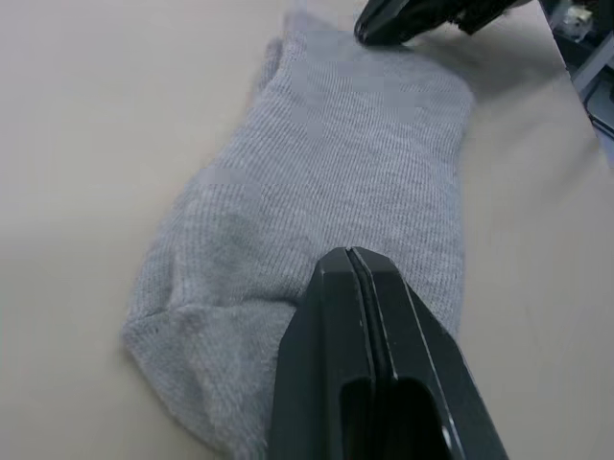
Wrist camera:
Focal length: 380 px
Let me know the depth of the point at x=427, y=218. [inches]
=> 4.4 in
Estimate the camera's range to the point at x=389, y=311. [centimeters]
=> 6.5 cm
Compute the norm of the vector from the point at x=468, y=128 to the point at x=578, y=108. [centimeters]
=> 9.9 cm
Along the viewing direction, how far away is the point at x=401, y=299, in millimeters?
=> 68 mm
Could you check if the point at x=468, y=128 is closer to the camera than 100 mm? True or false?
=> false
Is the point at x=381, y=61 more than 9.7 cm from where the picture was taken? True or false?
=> true
